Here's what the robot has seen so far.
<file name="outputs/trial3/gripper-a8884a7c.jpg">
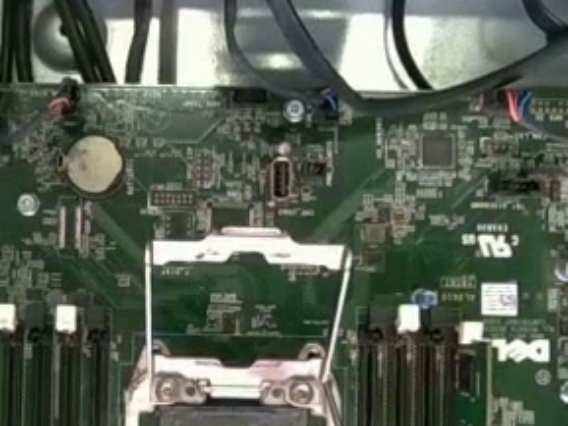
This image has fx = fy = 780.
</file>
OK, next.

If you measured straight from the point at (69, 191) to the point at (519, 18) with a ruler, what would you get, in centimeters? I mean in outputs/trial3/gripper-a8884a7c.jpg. 18.3 centimeters
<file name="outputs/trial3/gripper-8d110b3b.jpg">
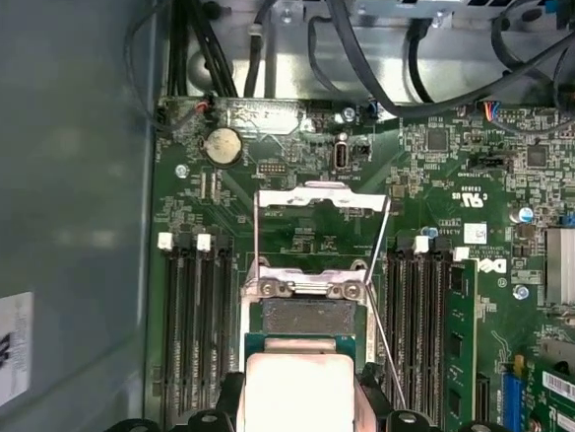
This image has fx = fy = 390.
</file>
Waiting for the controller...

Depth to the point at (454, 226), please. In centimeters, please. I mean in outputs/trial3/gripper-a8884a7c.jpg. 28.9 centimeters
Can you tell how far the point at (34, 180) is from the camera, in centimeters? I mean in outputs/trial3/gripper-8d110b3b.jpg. 11.7 centimeters
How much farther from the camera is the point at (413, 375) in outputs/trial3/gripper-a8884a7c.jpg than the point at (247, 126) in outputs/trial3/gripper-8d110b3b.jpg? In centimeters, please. 5.1 centimeters
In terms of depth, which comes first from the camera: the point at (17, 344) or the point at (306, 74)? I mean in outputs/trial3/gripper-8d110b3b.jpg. the point at (17, 344)
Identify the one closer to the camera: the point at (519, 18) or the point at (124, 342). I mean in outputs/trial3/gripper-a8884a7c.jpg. the point at (124, 342)
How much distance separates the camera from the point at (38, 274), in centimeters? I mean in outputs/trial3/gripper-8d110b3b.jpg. 12.0 centimeters
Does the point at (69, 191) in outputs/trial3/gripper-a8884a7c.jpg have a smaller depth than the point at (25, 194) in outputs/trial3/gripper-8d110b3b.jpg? no
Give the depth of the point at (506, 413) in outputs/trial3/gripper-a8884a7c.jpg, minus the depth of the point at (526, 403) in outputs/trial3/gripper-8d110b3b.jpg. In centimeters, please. 7.9 centimeters
